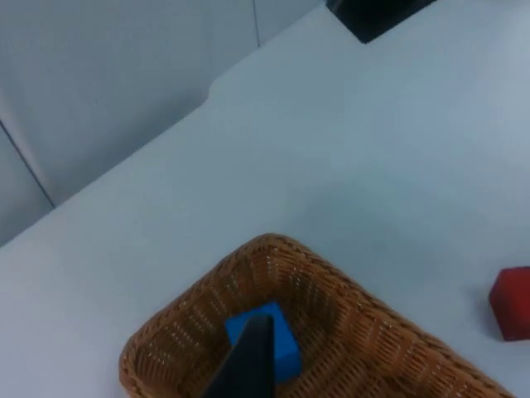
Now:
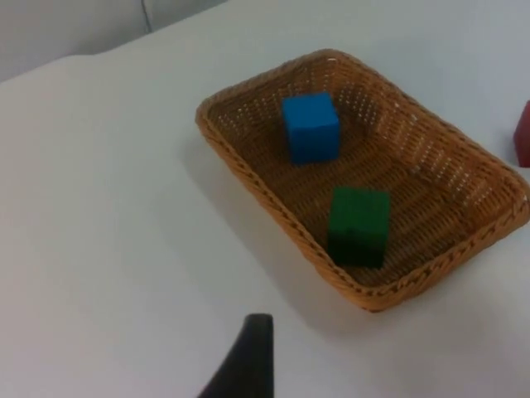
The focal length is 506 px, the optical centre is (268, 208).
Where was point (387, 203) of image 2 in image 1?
out of view
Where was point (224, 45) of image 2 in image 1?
[141, 215]
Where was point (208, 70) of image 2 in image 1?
[127, 255]
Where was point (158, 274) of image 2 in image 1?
out of view
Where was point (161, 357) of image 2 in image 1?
out of view
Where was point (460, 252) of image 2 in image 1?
out of view
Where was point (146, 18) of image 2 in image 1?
[44, 192]
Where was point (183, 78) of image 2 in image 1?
[99, 273]
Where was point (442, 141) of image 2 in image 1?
[423, 355]
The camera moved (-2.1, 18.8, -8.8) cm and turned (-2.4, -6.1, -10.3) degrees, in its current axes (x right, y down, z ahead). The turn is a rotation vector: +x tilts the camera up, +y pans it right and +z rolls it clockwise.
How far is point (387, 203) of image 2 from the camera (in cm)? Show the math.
Match in image 1: out of view, so can't triangulate
Estimated depth ≈ 43.2 cm
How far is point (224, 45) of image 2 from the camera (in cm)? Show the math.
Match in image 1: (141, 215)
Lens distortion: small
Without the rotation = (141, 215) rotated by (2.4, 6.1, 10.3) degrees = (199, 176)
Disparity in y = 176 − 45 = 131 px
Pixels from centre = 176 − 208 = -32 px
Depth = (focal length × move down − pixels from centre × move ahead) ÷ disparity = (506 × 18.8 − (-32) × (-8.8)) ÷ 131 = (9512.8 − 281.6) ÷ 131 = 9231.2 ÷ 131 = 70.5 cm
